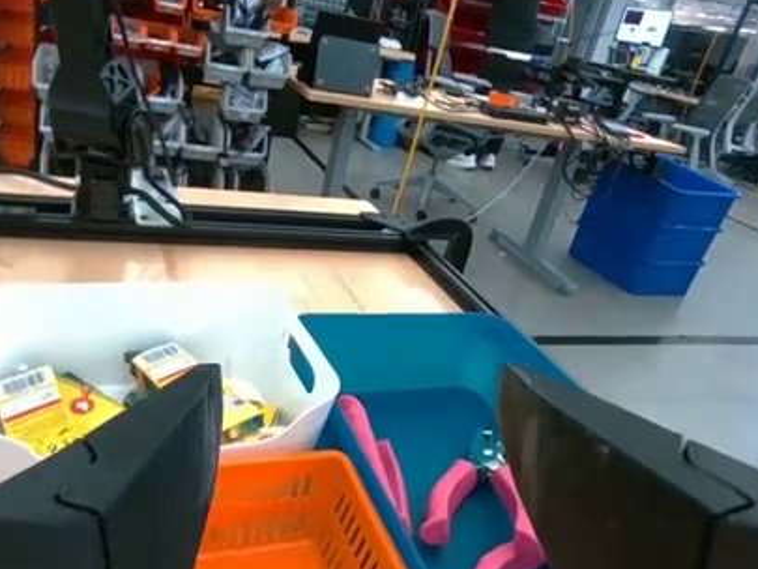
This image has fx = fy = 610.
(1) Determine if the orange tray at pixel (300, 558) is positioned left of the end effector. True or false?
Solution: true
(2) Estimate how far from the lens the orange tray at pixel (300, 558) is. Use centimeters.
Solution: 32.6 cm
(3) In the wrist-mounted camera's picture, how far above or below the tool's aim does the orange tray at pixel (300, 558) appear (centimeters)?
Solution: down by 19.7 cm
